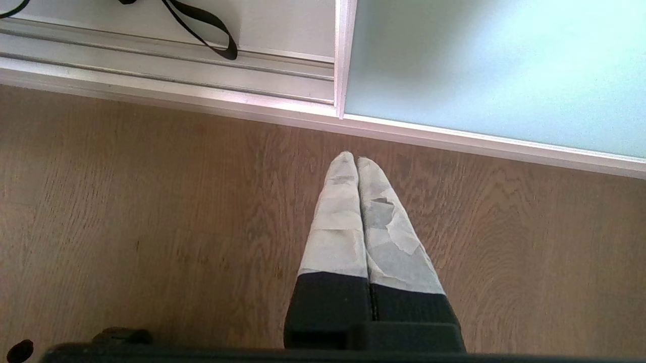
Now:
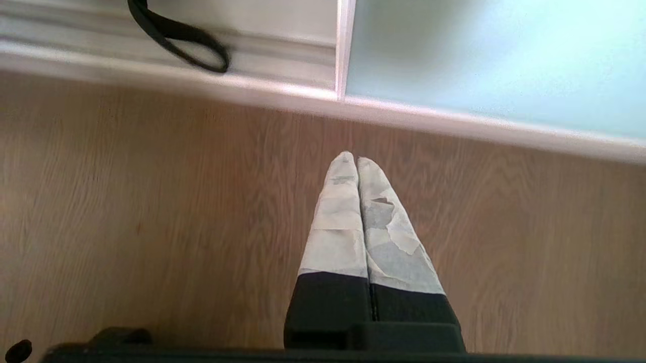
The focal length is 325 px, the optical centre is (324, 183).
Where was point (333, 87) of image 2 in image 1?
[332, 103]
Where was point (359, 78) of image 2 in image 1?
[358, 96]
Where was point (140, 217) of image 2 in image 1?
[139, 232]
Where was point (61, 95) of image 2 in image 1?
[61, 110]
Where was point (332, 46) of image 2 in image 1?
[331, 63]
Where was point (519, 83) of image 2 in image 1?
[517, 106]
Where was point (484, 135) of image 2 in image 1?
[483, 151]
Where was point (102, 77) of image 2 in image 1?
[102, 93]
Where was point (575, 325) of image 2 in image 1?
[575, 341]
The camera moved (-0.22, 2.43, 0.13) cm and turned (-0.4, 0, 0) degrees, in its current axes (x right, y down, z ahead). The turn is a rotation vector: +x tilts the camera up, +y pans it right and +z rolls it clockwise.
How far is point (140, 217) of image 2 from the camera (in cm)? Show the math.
Same point in image 1: (139, 232)
Lens distortion: small
Corrected for the turn = (139, 232) rotated by (0.4, 0, 0) degrees = (139, 230)
Disparity in y = 230 − 217 = 13 px
Pixels from centre = 230 − 183 = 47 px
Depth = (focal length × move down − pixels from centre × move ahead) / disparity = (325 × 2.43 − 47 × 0.13) / 13 = (789.75 − 6.11) / 13 = 783.64 / 13 = 60.3 cm
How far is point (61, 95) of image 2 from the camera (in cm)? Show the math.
Same point in image 1: (61, 110)
Lens distortion: small
Corrected for the turn = (61, 110) rotated by (0.4, 0, 0) degrees = (61, 108)
Disparity in y = 108 − 95 = 13 px
Pixels from centre = 108 − 183 = -75 px
Depth = (focal length × move down − pixels from centre × move ahead) / disparity = (325 × 2.43 − (-75) × 0.13) / 13 = (789.75 − (-9.75)) / 13 = 799.5 / 13 = 61.5 cm
